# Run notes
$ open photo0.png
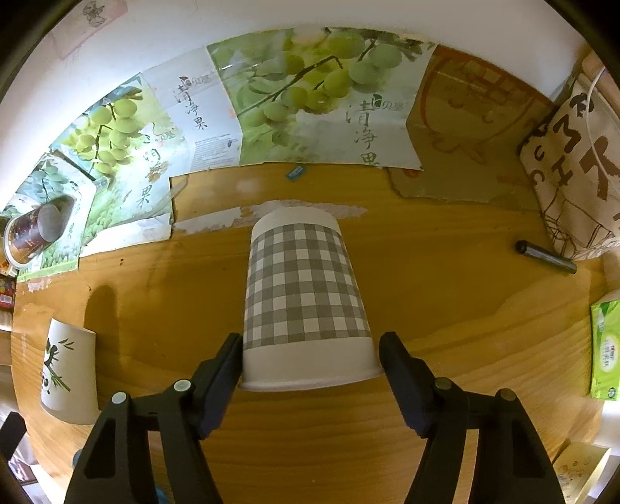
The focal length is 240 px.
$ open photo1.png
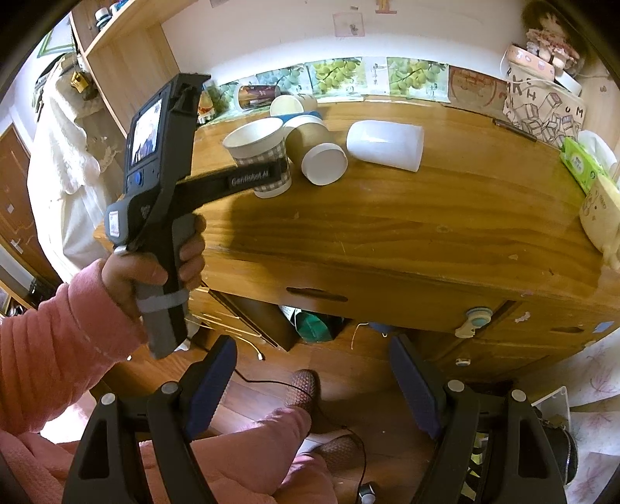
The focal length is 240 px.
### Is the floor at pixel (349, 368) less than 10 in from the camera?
no

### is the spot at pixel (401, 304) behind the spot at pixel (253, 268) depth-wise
no

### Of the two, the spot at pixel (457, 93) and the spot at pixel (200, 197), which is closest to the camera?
spot at pixel (200, 197)

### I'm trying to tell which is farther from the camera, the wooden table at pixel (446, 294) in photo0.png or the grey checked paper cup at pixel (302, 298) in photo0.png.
wooden table

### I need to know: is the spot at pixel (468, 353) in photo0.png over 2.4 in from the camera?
yes

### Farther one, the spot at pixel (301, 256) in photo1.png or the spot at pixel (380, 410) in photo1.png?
spot at pixel (380, 410) in photo1.png

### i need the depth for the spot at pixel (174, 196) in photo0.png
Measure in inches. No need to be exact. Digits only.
7

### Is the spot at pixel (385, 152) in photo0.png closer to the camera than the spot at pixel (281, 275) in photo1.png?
yes

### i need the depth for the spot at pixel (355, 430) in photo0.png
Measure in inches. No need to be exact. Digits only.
5

